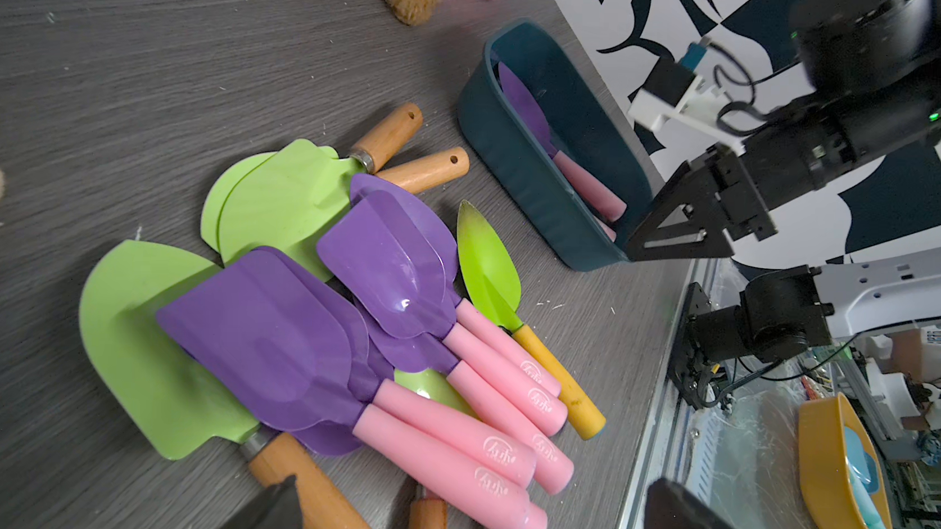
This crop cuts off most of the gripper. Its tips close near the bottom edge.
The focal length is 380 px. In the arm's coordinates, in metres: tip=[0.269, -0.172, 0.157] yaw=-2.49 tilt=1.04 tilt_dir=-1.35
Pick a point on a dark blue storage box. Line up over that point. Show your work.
Dark blue storage box: pixel (498, 135)
Going straight down, the gripper lands at: (328, 495)
Error right in the image ≈ 0.108 m
Error up in the image ≈ 0.267 m
Image right, in the arm's axes = (cos(yaw), sin(yaw)) = (cos(-2.49), sin(-2.49)) = (-0.795, -0.606)
Image up, in the arm's axes = (-sin(yaw), cos(yaw)) = (0.606, -0.795)
Move = error right · image right + error up · image up = 0.108 · (-0.795, -0.606) + 0.267 · (0.606, -0.795) = (0.076, -0.278) m
New position = tip + move = (0.269, -0.172) + (0.076, -0.278) = (0.345, -0.450) m
Length of the move = √(0.076² + (-0.278)²) = 0.288 m
Lined up before moving (within 0.02 m)? 0.288 ≥ 0.02, so no
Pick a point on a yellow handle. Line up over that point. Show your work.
Yellow handle: pixel (585, 416)
Going straight down, the gripper lands at: (328, 495)
Error right in the image ≈ 0.193 m
Error up in the image ≈ 0.047 m
Image right, in the arm's axes = (cos(yaw), sin(yaw)) = (cos(-2.49), sin(-2.49)) = (-0.795, -0.606)
Image up, in the arm's axes = (-sin(yaw), cos(yaw)) = (0.606, -0.795)
Move = error right · image right + error up · image up = 0.193 · (-0.795, -0.606) + 0.047 · (0.606, -0.795) = (-0.125, -0.154) m
New position = tip + move = (0.269, -0.172) + (-0.125, -0.154) = (0.144, -0.326) m
Length of the move = √((-0.125)² + (-0.154)²) = 0.198 m
Lined up before moving (within 0.02 m)? 0.198 ≥ 0.02, so no
